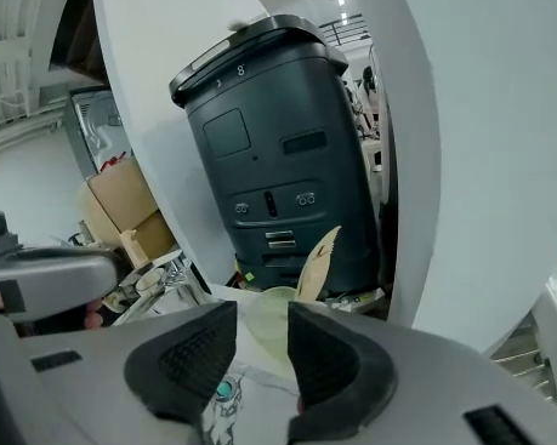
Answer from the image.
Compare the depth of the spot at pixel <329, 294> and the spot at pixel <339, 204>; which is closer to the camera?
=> The spot at pixel <339, 204>
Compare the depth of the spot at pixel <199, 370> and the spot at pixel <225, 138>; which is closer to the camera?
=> The spot at pixel <199, 370>
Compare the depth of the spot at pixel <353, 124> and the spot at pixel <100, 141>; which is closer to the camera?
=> The spot at pixel <353, 124>
